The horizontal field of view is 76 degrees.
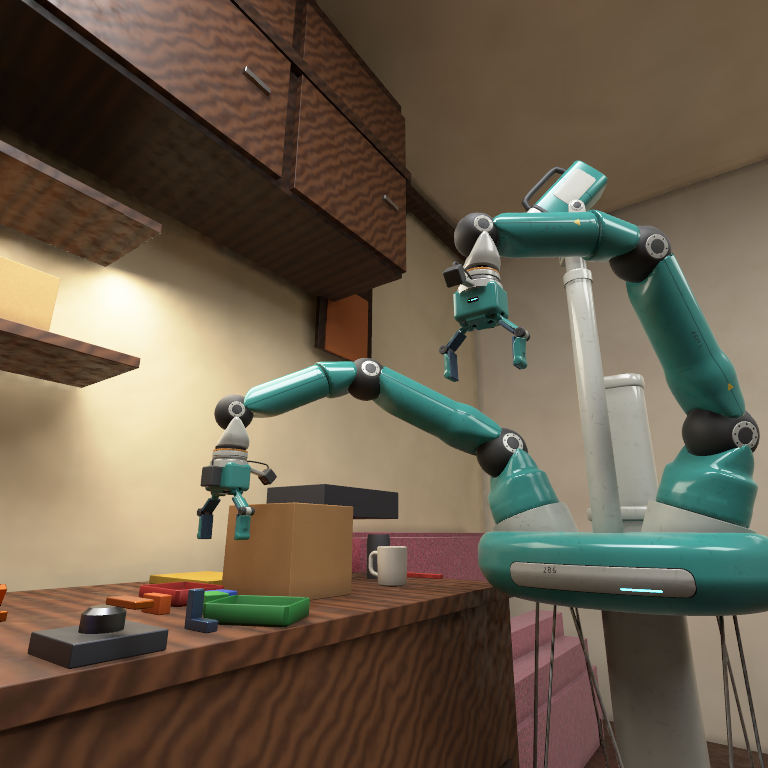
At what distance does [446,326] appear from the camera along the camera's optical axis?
3107mm

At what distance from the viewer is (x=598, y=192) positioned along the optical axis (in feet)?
3.54

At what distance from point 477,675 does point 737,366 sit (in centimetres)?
225.7

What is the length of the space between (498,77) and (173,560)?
232.1 centimetres

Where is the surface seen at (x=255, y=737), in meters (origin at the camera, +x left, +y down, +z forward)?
(0.161, 0.442, 0.609)

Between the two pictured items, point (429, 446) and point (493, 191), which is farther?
point (493, 191)

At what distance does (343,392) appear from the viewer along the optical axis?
103.9 centimetres

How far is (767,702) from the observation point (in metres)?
2.13

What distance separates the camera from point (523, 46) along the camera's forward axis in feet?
6.69

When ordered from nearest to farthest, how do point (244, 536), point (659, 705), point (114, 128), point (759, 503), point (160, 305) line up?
1. point (244, 536)
2. point (659, 705)
3. point (114, 128)
4. point (160, 305)
5. point (759, 503)

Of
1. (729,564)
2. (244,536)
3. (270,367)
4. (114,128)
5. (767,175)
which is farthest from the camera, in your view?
(767,175)

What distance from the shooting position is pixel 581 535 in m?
0.81

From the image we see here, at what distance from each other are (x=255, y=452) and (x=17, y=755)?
1297 mm

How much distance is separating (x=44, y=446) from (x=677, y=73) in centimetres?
278.9

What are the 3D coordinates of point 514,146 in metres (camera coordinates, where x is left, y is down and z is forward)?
(-0.688, -1.252, 2.566)

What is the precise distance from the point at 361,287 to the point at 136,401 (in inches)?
37.67

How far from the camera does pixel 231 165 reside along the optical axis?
1321 mm

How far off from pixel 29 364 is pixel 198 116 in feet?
2.31

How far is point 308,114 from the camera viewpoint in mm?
1548

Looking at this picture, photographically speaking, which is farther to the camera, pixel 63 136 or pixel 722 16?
pixel 722 16

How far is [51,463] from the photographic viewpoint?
3.920 ft

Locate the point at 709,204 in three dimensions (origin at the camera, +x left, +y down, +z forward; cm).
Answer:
(-184.0, -101.4, 275.2)

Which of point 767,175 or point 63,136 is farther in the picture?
point 767,175
